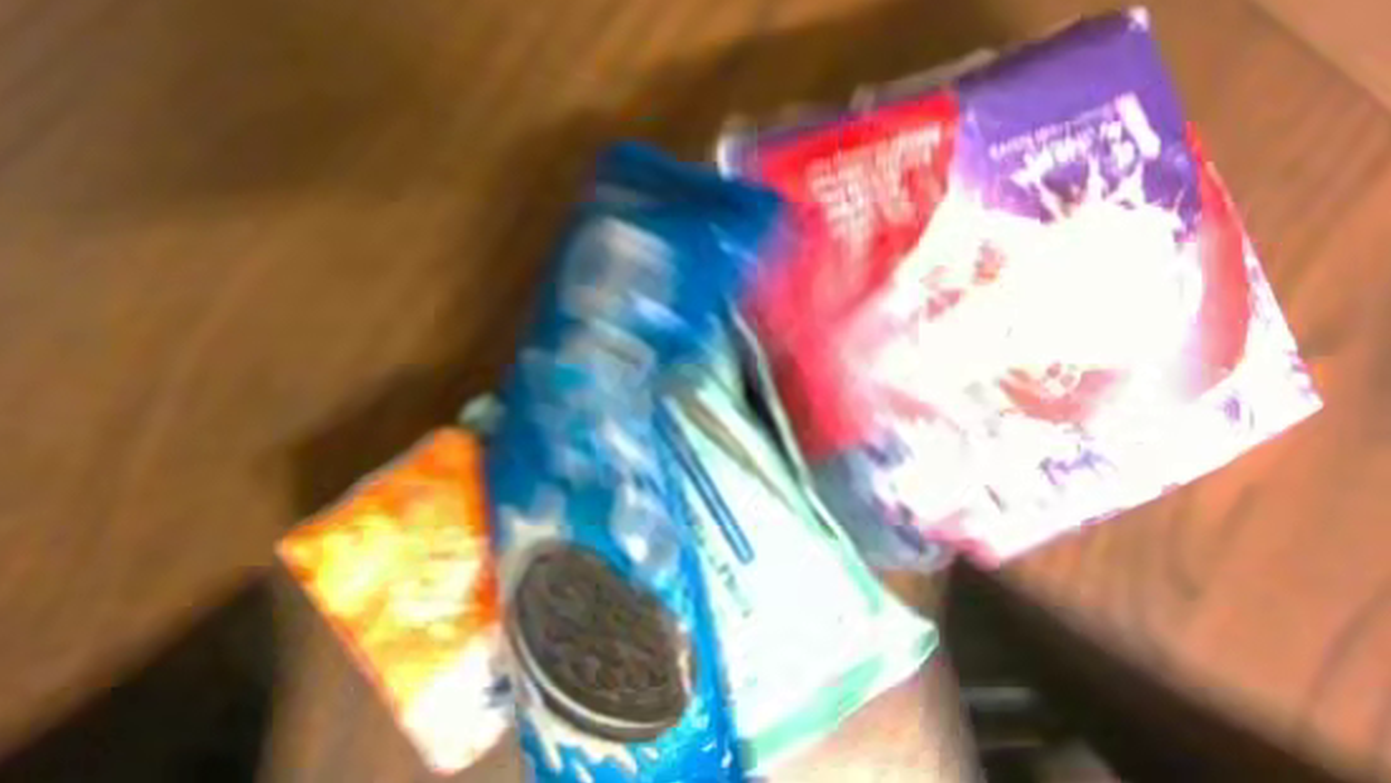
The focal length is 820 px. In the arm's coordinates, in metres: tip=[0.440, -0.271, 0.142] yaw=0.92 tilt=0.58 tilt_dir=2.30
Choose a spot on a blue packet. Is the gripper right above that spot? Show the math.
Blue packet: at (599, 564)
Going straight down, the gripper lands at: (538, 537)
Error right in the picture ≈ 0.014 m
Error up in the picture ≈ -0.005 m
Picture right, in the arm's axes = (cos(yaw), sin(yaw)) = (cos(0.92), sin(0.92)) = (0.606, 0.796)
Picture up, in the arm's axes = (-sin(yaw), cos(yaw)) = (-0.796, 0.606)
Move = error right × picture right + error up × picture up = 0.014 × (0.606, 0.796) + (-0.005) × (-0.796, 0.606) = (0.012, 0.008) m
New position = tip + move = (0.440, -0.271) + (0.012, 0.008) = (0.452, -0.263) m
Length of the move = √(0.012² + 0.008²) = 0.014 m
Lined up (within 0.02 m)? 0.014 < 0.02, so yes
